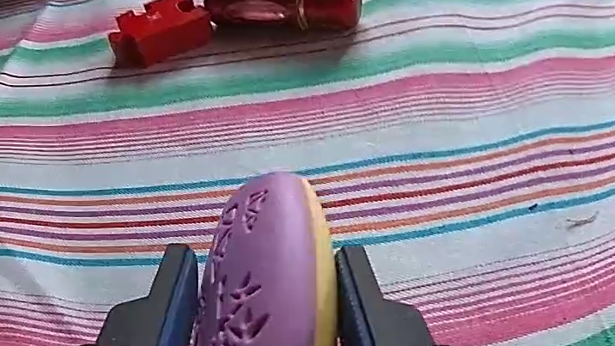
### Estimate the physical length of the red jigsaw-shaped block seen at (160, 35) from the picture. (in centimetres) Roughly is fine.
It's 5 centimetres long.

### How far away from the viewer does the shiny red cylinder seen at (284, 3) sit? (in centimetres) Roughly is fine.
Around 23 centimetres.

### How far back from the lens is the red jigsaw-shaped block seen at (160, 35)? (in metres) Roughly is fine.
Somewhere near 0.24 metres.

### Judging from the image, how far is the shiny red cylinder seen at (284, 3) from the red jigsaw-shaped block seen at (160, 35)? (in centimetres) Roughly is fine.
approx 6 centimetres

